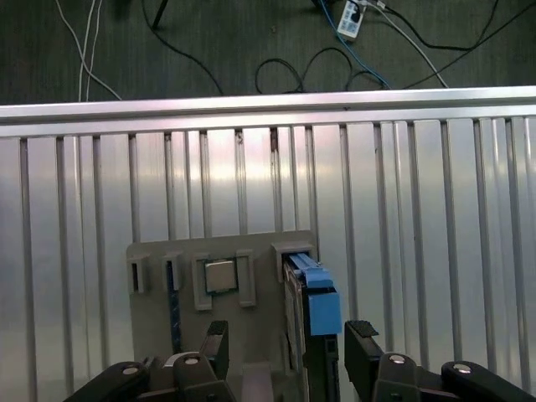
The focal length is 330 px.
width of the chip? In cm, please.
3.2
If I'm looking through this camera, how far away is the grey holder? In cm, please.
35.8
How far is the bench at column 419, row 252 from me, looking through this camera? In cm, please.
38.5
